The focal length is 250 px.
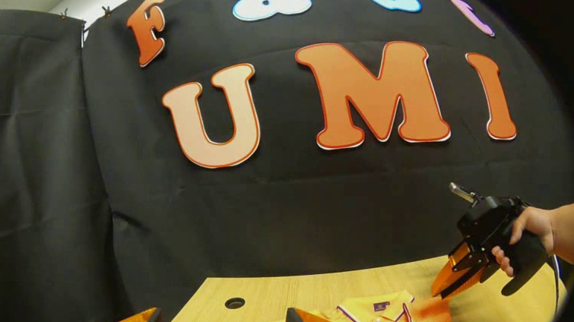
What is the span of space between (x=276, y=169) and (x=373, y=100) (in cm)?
30.9

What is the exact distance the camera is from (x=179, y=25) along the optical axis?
1.896 ft

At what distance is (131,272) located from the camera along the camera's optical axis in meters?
0.602

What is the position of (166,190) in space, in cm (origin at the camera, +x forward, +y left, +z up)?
(62.3, 33.8, -9.0)

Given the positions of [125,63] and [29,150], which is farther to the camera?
[125,63]

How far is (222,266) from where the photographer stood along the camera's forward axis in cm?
63.3

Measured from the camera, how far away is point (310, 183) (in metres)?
0.584

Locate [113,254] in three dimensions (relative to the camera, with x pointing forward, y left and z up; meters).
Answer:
(0.584, 0.555, -0.334)

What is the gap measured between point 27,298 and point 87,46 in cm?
104.5

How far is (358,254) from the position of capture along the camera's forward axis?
1.927 ft

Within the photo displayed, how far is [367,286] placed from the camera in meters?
0.476

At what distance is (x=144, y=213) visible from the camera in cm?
63.9

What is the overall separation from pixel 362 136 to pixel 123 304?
0.937 metres

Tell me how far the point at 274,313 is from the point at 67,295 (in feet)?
2.077

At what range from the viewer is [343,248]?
593 millimetres

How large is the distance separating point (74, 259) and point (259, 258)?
57.1 centimetres

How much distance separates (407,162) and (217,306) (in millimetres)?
606

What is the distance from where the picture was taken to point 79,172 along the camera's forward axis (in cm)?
54.6

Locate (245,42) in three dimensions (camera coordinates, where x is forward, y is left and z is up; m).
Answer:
(0.559, 0.079, 0.355)
